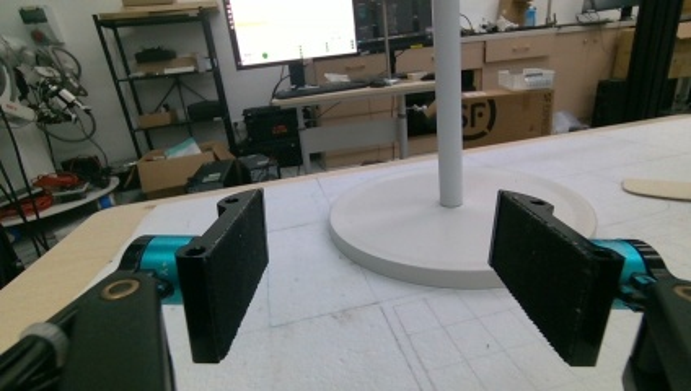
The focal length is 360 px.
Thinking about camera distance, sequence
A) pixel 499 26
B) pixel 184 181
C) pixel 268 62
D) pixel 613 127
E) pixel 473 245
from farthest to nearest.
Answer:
pixel 499 26 > pixel 184 181 > pixel 268 62 > pixel 613 127 > pixel 473 245

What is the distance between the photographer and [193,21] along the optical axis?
9.045ft

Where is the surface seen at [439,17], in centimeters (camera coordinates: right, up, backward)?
(6.6, 12.6, -24.8)

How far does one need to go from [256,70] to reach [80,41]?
129.5 centimetres

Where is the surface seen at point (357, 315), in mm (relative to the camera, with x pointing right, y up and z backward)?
(7, -68, -201)

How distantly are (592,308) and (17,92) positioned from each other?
3.290m

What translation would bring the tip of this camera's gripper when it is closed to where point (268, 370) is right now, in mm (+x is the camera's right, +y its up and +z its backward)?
(-47, -77, -56)

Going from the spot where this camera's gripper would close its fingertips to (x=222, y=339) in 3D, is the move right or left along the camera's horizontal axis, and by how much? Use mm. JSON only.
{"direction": "left", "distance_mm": 35}

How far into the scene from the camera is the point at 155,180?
7.341ft

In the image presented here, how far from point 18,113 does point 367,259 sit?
8.562ft

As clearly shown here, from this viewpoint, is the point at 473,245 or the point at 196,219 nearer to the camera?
the point at 473,245

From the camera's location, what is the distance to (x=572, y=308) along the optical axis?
2.80 inches

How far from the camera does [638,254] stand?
71 mm

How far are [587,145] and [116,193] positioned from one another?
114.85 inches

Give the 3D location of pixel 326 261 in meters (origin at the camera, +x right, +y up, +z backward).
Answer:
(-0.014, -0.048, -0.257)

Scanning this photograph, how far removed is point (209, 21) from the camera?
2.642 meters

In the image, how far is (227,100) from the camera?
2.946m

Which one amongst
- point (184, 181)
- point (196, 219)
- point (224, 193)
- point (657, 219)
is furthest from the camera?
point (184, 181)

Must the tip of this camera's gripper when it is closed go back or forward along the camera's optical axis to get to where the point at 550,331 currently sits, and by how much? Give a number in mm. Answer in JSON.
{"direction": "back", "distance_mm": 34}

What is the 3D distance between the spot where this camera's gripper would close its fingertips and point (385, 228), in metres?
0.159

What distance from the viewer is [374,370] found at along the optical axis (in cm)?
16.3

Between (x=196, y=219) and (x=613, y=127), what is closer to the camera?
(x=196, y=219)

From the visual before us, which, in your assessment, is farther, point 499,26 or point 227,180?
point 499,26

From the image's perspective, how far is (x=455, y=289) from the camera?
8.36 inches

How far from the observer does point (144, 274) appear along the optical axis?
0.065m

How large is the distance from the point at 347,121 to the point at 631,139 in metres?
2.187

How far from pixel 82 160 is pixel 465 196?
3.061m
